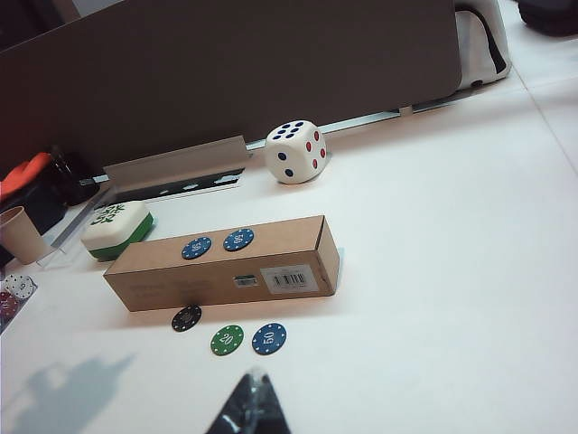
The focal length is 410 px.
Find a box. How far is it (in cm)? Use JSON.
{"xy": [225, 268], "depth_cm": 47.5}
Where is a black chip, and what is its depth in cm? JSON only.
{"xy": [185, 318], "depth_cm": 51.1}
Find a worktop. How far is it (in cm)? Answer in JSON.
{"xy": [470, 271], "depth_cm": 42.6}
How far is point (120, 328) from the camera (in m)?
0.542
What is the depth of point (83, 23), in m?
0.786
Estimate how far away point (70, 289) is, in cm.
66.8
